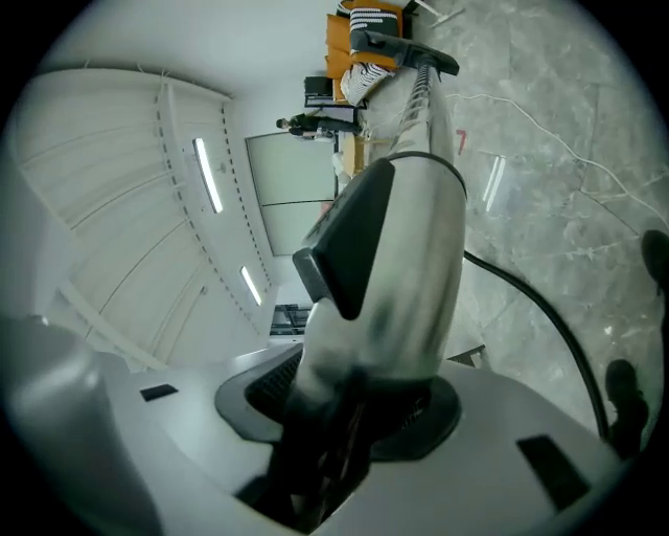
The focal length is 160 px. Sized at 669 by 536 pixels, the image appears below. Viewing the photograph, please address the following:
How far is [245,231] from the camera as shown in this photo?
11.874ft

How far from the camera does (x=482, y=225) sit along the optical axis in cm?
62.7

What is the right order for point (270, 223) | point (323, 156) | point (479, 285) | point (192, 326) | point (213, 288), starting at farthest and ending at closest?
point (270, 223) → point (323, 156) → point (213, 288) → point (192, 326) → point (479, 285)

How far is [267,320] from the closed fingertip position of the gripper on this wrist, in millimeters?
4899

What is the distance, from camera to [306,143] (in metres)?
2.949

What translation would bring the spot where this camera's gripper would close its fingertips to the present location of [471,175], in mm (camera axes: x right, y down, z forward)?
(735, -549, 519)

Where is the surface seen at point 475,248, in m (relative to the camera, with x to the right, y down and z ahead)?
(0.746, -0.103, 0.693)

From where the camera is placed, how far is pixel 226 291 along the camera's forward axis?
2768mm

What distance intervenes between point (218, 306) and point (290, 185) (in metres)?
3.065

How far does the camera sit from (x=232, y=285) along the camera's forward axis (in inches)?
116.44

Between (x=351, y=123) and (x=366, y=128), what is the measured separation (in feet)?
1.438

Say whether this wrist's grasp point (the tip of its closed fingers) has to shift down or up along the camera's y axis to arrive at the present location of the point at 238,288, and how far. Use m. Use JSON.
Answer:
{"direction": "down", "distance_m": 0.407}

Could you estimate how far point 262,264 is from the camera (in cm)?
471.3

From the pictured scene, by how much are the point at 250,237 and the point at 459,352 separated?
4.569m

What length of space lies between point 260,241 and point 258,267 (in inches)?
29.92

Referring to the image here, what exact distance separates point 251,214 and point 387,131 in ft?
11.699

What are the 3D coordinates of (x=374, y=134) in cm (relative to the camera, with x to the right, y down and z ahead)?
(56.3, -195.7, 190.1)

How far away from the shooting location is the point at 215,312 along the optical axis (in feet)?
7.837

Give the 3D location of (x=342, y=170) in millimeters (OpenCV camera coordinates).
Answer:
(123, -2017, 2986)

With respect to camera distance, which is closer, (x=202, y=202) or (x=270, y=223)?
(x=202, y=202)

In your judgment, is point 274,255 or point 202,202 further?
point 274,255

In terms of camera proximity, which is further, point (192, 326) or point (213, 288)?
point (213, 288)

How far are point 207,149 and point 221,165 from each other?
0.476m

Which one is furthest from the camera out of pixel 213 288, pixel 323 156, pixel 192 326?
pixel 323 156

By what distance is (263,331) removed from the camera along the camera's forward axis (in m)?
4.099

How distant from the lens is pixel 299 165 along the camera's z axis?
128.10 inches

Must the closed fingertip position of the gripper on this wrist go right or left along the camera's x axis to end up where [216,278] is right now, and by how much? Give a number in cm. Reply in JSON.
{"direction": "left", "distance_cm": 219.0}
